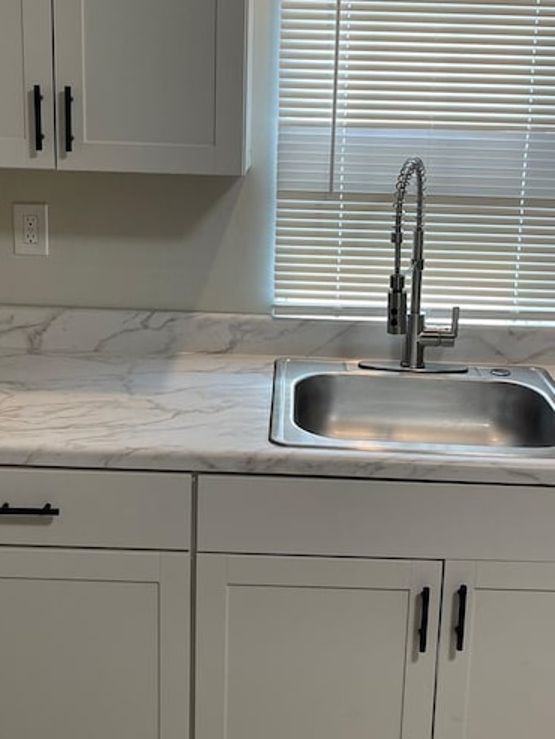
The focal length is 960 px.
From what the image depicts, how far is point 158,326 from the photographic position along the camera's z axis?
223 centimetres

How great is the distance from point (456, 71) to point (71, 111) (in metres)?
0.86

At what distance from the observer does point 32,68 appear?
181cm

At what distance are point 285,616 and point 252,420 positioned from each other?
358 millimetres

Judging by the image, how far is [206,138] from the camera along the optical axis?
1843 mm

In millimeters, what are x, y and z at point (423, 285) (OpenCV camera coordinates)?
(345, -199, 2249)

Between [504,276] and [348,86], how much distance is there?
574 millimetres

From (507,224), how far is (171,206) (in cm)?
78

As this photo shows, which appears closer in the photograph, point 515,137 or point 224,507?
point 224,507

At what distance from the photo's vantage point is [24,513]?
1715mm

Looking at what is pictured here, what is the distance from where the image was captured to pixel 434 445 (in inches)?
67.8

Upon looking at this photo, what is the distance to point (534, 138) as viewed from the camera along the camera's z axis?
84.2 inches

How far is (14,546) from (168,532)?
28 cm

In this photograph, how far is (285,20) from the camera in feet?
6.75

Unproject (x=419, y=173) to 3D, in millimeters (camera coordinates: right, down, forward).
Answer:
(298, -412, 1978)

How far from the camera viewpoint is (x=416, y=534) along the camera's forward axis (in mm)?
1730

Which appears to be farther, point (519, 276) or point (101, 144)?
point (519, 276)

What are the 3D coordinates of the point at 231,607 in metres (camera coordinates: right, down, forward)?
(-0.08, 0.43, 1.78)

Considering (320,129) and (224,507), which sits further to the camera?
(320,129)

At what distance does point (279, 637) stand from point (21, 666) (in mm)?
481

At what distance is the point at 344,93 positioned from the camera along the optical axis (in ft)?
6.89
